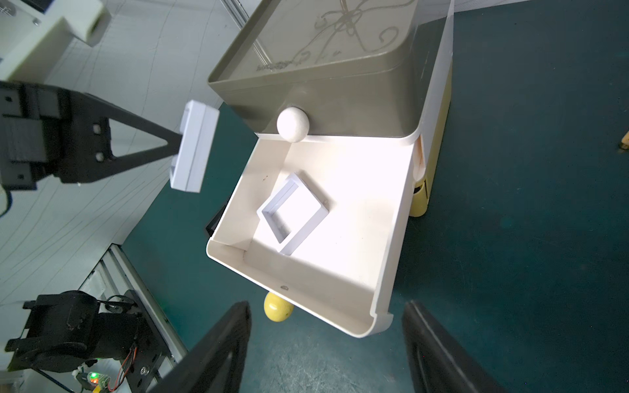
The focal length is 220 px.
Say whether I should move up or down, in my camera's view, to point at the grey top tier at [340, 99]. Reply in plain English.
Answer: Shift up, then it points at the grey top tier at [340, 99].
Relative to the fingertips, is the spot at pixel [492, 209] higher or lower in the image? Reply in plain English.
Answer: In the image, the spot at pixel [492, 209] appears higher than the fingertips.
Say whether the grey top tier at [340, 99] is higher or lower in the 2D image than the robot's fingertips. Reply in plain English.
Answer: In the 2D image, the grey top tier at [340, 99] appears higher than the robot's fingertips.
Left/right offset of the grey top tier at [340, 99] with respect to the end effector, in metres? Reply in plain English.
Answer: About 0.012 m right, I think.
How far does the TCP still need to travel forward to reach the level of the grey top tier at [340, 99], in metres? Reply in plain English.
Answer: I'd say 0.116 m.
